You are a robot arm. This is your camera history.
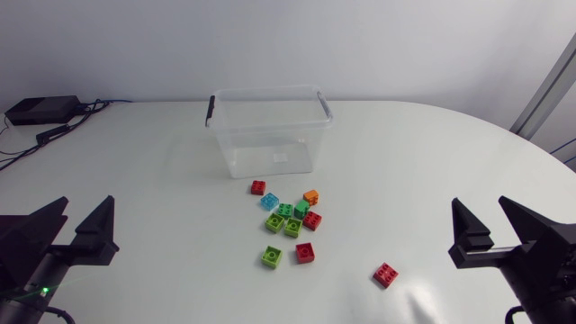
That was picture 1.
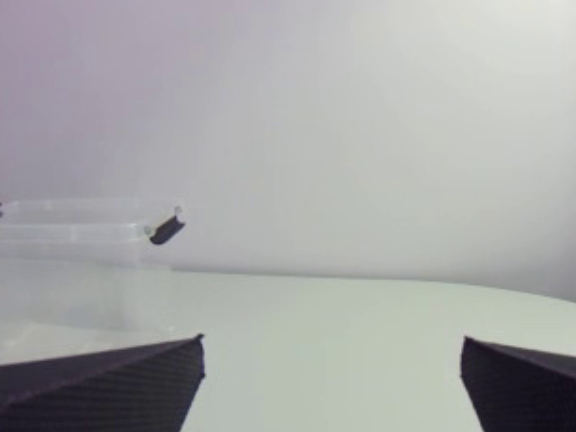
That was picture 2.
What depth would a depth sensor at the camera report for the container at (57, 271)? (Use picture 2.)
38.3 cm
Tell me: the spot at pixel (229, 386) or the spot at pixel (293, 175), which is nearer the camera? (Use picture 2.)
The spot at pixel (229, 386)
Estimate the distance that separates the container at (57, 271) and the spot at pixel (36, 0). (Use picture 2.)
76.1 cm
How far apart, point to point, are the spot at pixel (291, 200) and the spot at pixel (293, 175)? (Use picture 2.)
4.6 cm
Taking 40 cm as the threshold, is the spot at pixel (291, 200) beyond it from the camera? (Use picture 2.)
Yes
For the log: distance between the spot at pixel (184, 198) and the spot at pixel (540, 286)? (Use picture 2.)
74.8 cm
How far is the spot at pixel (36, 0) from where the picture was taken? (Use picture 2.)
77.0 cm
